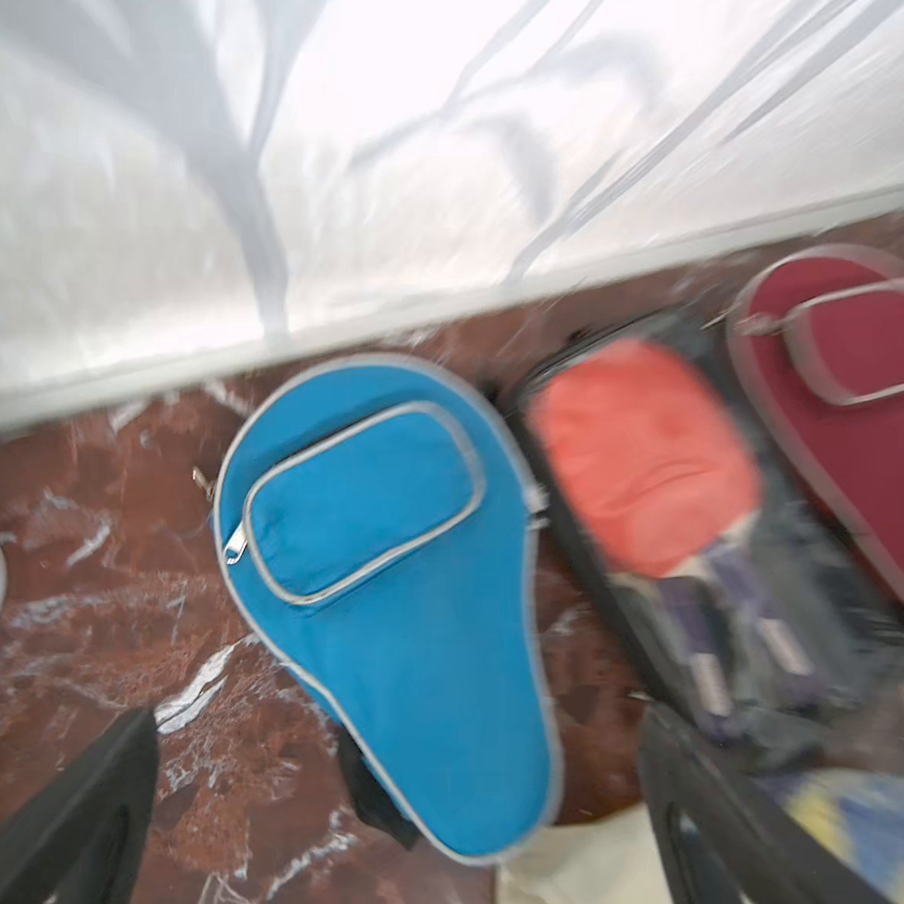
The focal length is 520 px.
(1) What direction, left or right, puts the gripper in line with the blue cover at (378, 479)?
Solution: Left
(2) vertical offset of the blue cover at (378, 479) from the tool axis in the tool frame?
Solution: Down: 8.3 centimeters
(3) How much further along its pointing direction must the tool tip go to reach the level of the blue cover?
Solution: 22.4 centimeters
